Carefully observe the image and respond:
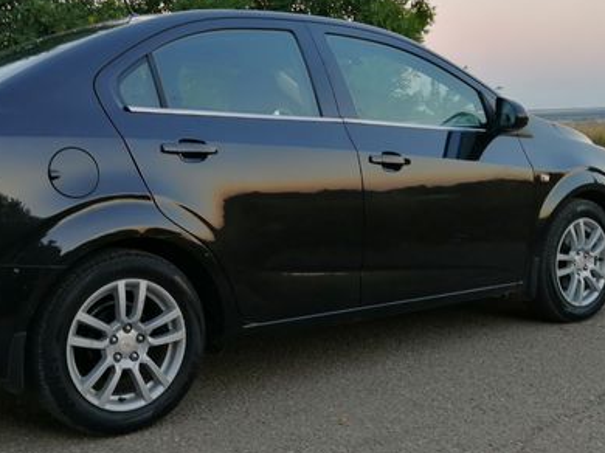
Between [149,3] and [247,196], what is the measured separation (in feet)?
41.9

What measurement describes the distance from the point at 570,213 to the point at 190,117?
2.56 m

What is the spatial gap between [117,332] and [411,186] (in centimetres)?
171

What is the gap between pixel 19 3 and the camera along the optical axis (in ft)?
37.4

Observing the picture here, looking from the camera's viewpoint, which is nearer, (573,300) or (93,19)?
(573,300)

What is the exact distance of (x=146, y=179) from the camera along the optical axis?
3715 millimetres

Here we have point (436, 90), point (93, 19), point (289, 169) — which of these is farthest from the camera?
point (93, 19)

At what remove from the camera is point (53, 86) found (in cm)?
365

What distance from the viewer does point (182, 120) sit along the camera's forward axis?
3909mm

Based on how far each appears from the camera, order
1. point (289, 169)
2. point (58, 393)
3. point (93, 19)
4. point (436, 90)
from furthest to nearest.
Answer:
point (93, 19)
point (436, 90)
point (289, 169)
point (58, 393)

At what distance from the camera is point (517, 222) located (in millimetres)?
5204

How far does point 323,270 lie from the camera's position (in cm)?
431

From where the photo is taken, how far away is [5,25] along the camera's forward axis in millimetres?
11366

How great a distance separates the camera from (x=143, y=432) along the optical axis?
374 centimetres

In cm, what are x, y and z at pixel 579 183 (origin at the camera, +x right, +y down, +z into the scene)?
(158, -24, 554)

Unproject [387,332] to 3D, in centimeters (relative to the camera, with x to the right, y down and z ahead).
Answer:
(47, 59, 538)

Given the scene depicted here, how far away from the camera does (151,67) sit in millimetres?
3938

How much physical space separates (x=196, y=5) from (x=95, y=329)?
522 inches

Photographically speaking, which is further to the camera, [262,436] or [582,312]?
[582,312]

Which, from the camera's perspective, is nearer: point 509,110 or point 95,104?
point 95,104

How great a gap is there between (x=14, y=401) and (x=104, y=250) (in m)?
0.96

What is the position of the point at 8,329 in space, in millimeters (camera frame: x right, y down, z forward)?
(-1063, 373, 3405)

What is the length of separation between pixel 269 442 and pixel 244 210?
0.97 m
